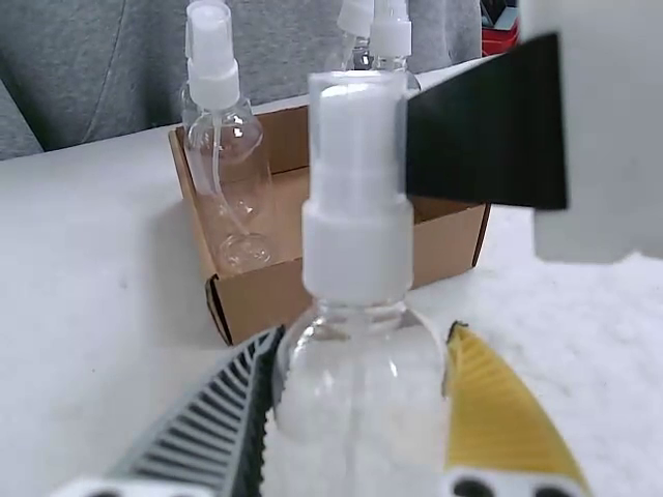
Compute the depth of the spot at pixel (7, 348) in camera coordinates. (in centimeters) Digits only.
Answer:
26.7
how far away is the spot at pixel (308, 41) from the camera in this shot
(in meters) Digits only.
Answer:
0.427
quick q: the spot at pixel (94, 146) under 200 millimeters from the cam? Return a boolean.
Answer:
False
